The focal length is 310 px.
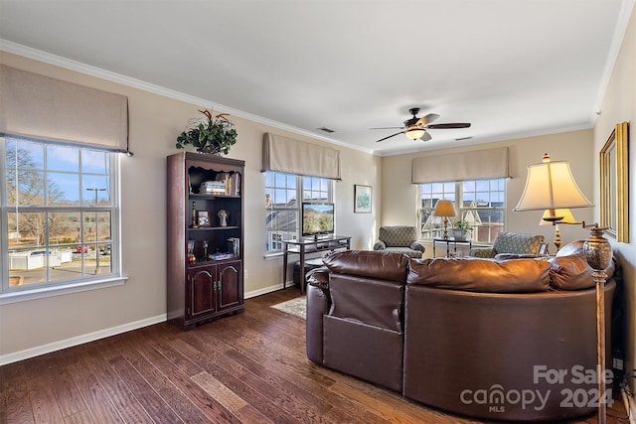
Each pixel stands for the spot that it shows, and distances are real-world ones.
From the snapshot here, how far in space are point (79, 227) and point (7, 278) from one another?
0.63 m

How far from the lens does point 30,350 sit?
2.59 metres

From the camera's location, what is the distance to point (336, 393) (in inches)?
82.0

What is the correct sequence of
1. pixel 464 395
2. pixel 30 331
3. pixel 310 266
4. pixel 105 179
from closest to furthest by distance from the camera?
1. pixel 464 395
2. pixel 30 331
3. pixel 105 179
4. pixel 310 266

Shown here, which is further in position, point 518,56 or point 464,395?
point 518,56

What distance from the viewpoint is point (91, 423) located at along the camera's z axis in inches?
71.5

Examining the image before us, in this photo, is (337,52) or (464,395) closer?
(464,395)

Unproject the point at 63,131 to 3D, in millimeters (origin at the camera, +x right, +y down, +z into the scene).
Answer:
(-2229, -704, 2688)

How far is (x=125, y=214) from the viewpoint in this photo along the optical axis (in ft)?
10.3

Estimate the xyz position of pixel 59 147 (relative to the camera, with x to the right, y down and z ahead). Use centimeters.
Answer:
(-234, -58, 278)

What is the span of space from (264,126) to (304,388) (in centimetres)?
350

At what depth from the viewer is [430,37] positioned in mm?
2363

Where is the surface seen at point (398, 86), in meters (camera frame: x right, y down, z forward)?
(0.86, -1.34, 3.28)

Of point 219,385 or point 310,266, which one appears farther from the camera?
point 310,266

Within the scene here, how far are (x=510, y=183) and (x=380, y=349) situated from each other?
184 inches

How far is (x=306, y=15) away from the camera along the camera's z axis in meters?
2.11

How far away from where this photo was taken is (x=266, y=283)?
4570mm

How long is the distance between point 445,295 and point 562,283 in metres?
0.65

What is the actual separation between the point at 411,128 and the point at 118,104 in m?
3.25

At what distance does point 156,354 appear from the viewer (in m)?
2.64

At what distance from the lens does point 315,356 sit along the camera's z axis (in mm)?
2426

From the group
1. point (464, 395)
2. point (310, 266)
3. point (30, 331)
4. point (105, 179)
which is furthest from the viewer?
point (310, 266)

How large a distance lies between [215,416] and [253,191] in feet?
9.66
